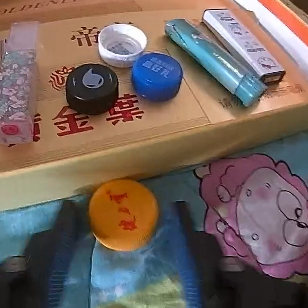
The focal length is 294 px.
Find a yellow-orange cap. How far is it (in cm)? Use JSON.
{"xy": [125, 213], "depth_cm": 11.4}
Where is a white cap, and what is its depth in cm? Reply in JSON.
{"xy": [122, 41], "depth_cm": 17.9}
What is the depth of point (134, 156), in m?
0.113
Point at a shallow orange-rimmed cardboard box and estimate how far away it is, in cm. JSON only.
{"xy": [84, 168], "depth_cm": 10.9}
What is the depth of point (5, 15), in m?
0.216
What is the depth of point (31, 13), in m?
0.214
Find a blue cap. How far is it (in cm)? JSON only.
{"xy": [156, 75], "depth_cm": 16.0}
